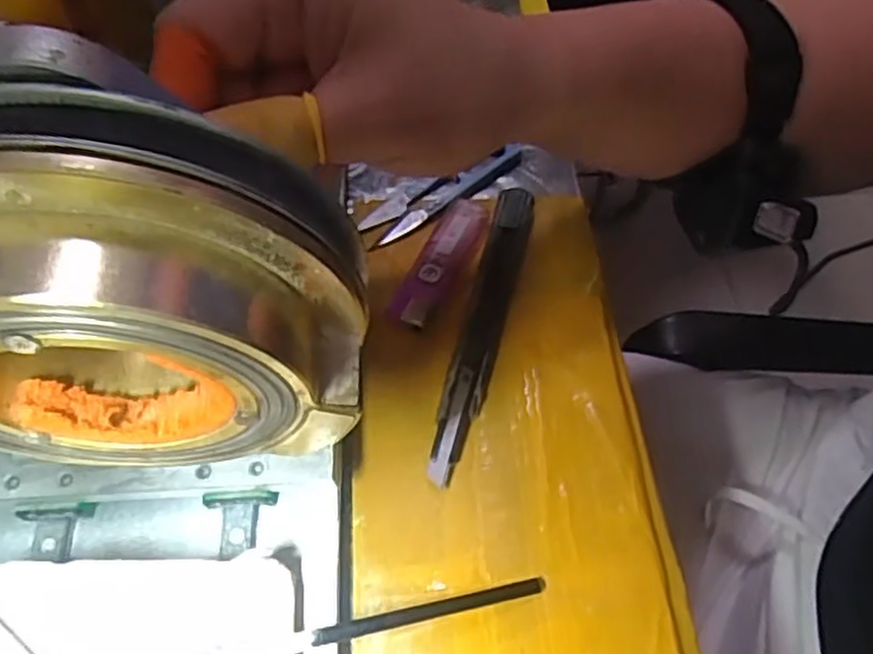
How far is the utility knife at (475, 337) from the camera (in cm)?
33.6
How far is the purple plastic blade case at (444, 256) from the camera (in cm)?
35.1
